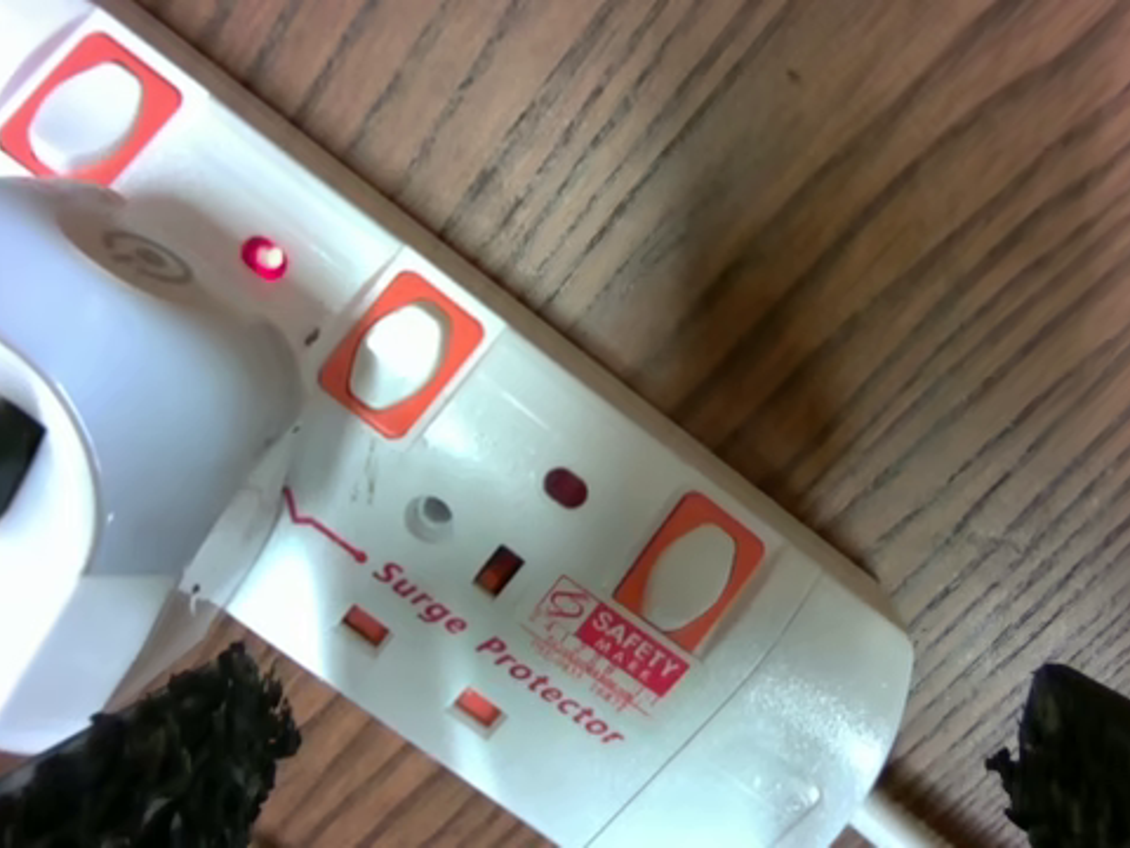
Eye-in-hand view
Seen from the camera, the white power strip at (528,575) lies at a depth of 5 inches.
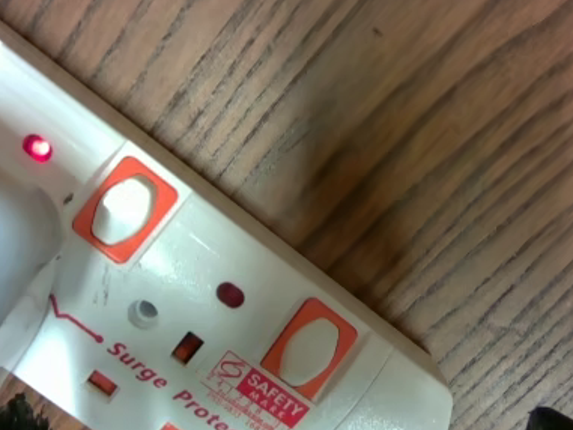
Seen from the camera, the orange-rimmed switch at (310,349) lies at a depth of 5 inches.
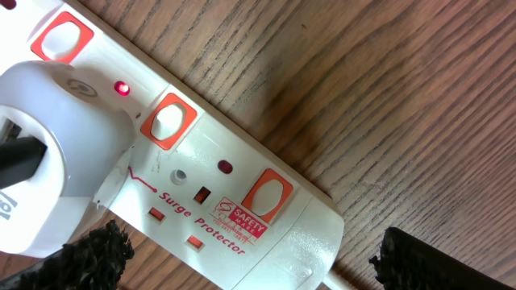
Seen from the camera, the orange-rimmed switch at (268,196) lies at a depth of 5 inches.
